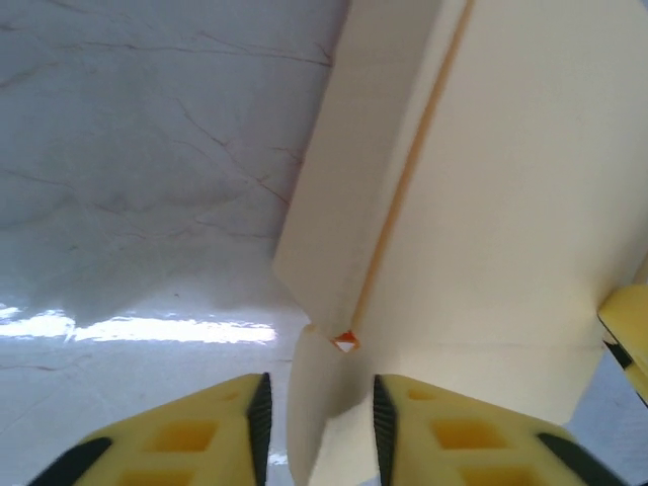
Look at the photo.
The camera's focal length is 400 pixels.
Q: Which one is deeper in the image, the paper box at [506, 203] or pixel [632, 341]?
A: Pixel [632, 341].
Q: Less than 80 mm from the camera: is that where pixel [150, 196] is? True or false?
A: False.
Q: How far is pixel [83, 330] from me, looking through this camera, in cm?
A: About 10.6 cm.
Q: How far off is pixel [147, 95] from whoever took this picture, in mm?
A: About 95 mm.
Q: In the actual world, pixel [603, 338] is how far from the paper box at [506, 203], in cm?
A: About 10.4 cm.
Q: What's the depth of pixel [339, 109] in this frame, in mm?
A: About 101 mm.
